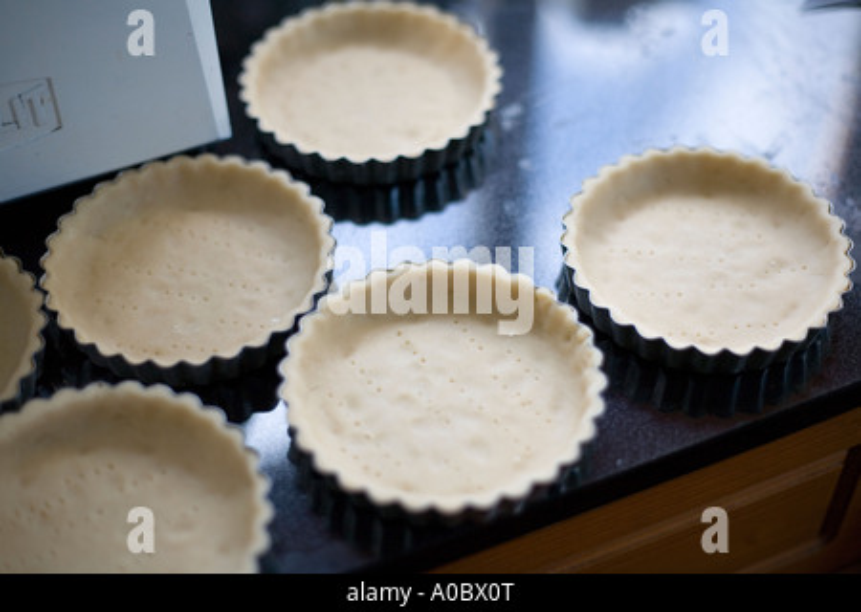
Any idea how far the tart tin near <439, 410> is from the dark metal baking tin near <398, 521>, in mm? -> My estimate is 51 mm.
Which one is deeper in the image, the spot at <282, 12> or the tart tin near <439, 410>? -> That's the spot at <282, 12>.
what is distance of the dark metal baking tin near <398, 521> to the camera
Give it in mm. -> Maybe 597 mm.
Tell me the distance from the viewpoint to the spot at <515, 509>. Give it in mm. -> About 599 mm from the camera.
Please report the distance between the lens and the spot at <102, 102>. Give it in mm. -> 675 mm.
What's the 3D distance the spot at <102, 102> to the spot at <282, 12>, in mm? -> The distance is about 142 mm.
Range to the spot at <521, 393>, in mm? -> About 631 mm from the camera.
